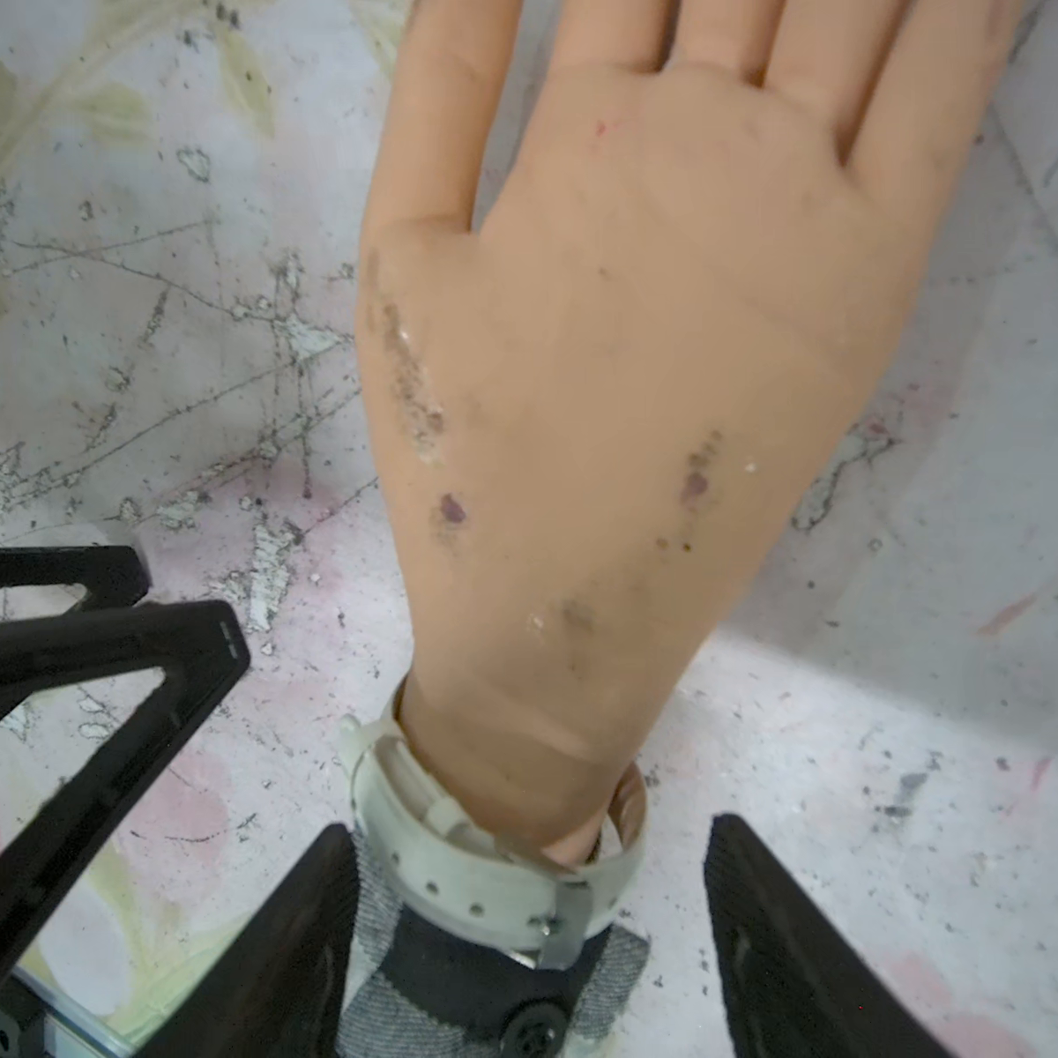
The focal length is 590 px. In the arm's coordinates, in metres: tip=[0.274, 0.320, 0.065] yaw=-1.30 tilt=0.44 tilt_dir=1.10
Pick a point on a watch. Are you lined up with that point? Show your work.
Watch: pixel (493, 879)
Spot straight below the gripper: (529, 856)
Offset right in the picture ~ -0.004 m
Offset up in the picture ~ 0.001 m
Picture right, in the arm's axes = (cos(yaw), sin(yaw)) = (cos(-1.30), sin(-1.30)) = (0.267, -0.964)
Picture up, in the arm's axes = (-sin(yaw), cos(yaw)) = (0.964, 0.267)
Move = offset right * picture right + offset up * picture up = -0.004 * (0.267, -0.964) + 0.001 * (0.964, 0.267) = (0.000, 0.004) m
New position = tip + move = (0.274, 0.320) + (0.000, 0.004) = (0.274, 0.324) m
Distance to move = sqrt(0.000**2 + 0.004**2) = 0.004 m
Lined up (within 0.02 m)? 0.004 < 0.02, so yes
